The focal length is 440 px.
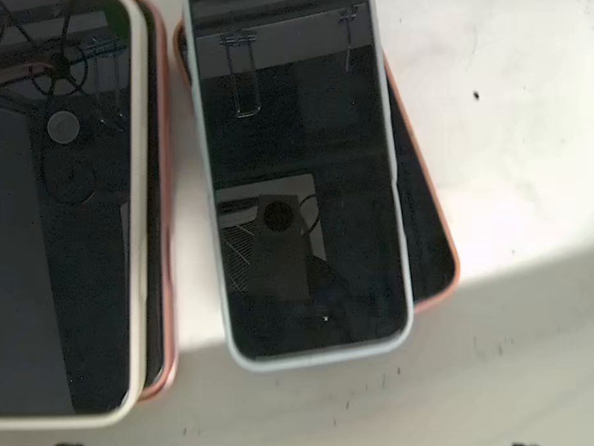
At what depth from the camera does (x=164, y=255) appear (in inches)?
6.87

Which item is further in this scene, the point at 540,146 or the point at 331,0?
the point at 540,146

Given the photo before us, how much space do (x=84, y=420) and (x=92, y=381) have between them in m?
0.013

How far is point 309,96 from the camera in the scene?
16.4 centimetres

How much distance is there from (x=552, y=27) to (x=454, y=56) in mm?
50

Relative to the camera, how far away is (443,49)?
0.203 metres

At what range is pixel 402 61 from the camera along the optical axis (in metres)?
0.202

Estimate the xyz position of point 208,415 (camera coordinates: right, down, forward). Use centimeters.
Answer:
(-4.0, 8.0, 19.6)

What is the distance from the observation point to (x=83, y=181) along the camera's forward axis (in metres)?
0.158

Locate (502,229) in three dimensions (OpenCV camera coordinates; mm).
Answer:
(96, 3, 205)

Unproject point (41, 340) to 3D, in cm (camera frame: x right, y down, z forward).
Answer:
(-9.1, 3.9, 15.6)

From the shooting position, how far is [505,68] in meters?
0.205

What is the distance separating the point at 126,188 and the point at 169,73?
0.058m

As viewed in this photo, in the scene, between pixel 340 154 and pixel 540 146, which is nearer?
pixel 340 154

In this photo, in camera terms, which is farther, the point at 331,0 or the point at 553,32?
the point at 553,32

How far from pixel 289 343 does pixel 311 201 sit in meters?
0.051

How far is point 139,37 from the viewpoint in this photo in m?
0.161

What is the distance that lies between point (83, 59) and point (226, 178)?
65 millimetres

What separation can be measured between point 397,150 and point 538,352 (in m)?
0.117

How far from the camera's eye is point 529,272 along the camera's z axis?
0.675ft

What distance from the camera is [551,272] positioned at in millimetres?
206
